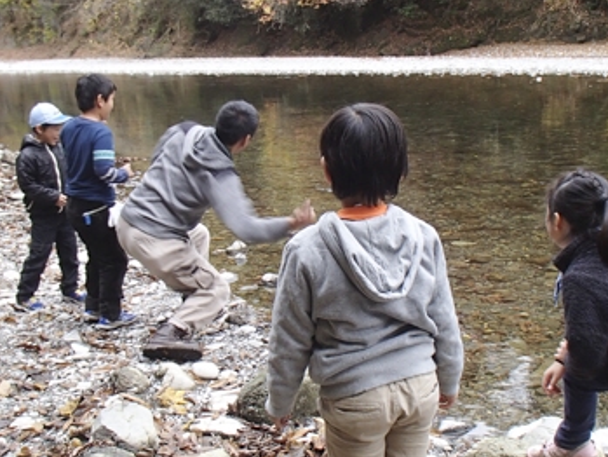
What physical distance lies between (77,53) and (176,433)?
37.1 m

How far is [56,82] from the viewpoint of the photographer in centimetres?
2497

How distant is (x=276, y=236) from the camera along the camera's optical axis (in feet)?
9.76

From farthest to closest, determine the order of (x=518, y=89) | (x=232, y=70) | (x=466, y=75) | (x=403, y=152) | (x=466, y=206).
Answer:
1. (x=232, y=70)
2. (x=466, y=75)
3. (x=518, y=89)
4. (x=466, y=206)
5. (x=403, y=152)

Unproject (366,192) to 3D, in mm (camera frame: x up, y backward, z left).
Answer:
(92, -1800, -162)

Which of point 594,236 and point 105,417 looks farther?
point 105,417

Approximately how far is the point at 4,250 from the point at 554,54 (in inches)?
690

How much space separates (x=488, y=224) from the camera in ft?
20.8

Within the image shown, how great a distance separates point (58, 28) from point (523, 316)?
39.6 m

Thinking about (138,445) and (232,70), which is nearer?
(138,445)

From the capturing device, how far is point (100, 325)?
425 centimetres

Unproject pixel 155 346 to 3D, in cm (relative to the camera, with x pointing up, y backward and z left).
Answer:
(-63, -375, 79)

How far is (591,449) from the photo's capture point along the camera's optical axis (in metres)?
2.52

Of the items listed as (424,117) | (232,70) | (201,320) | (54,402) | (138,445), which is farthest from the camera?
(232,70)

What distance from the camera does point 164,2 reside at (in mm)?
32868

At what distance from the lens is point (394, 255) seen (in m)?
1.80

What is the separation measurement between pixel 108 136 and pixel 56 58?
36626 millimetres

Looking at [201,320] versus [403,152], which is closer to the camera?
[403,152]

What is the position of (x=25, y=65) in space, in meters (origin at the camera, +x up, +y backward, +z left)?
(8.04, -34.43, 13.76)

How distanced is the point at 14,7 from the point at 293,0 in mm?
24276

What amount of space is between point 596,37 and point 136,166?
16.0m

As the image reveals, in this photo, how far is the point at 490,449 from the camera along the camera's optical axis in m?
2.63

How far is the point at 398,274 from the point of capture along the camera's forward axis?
5.87 ft
